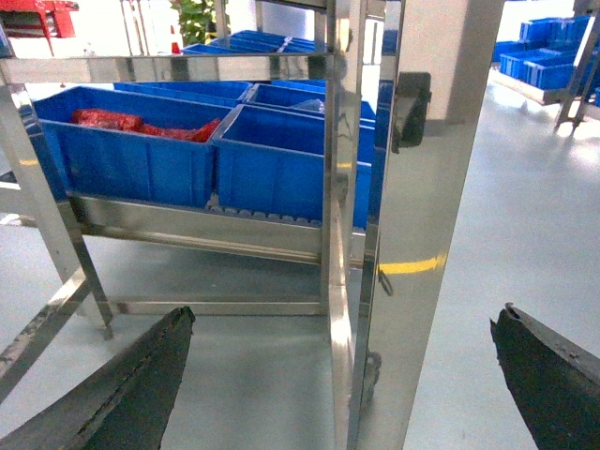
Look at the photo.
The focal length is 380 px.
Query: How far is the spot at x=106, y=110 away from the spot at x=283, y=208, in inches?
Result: 25.4 inches
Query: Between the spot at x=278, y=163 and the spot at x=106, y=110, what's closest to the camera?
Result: the spot at x=278, y=163
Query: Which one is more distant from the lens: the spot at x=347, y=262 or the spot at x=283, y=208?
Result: the spot at x=283, y=208
